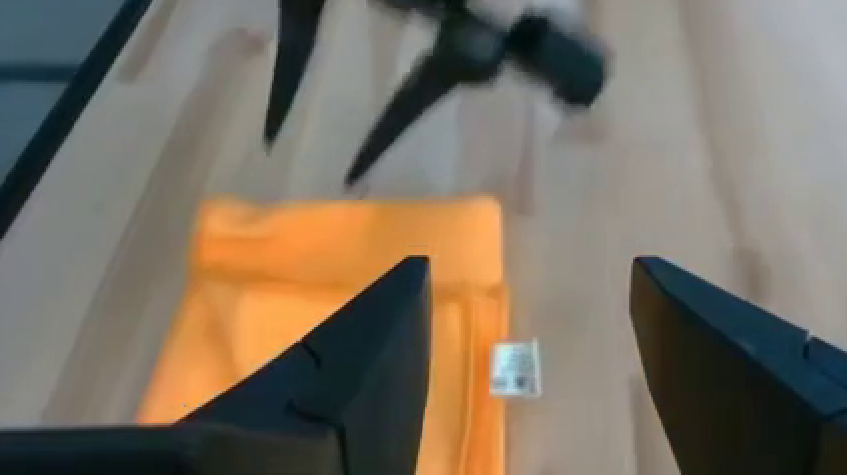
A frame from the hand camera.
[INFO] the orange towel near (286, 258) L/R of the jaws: left
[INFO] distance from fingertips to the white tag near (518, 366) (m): 0.180
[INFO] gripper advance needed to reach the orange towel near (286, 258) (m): 0.178
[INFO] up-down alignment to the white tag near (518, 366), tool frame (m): down: 0.118
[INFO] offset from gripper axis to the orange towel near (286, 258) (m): left: 0.105, then down: 0.089
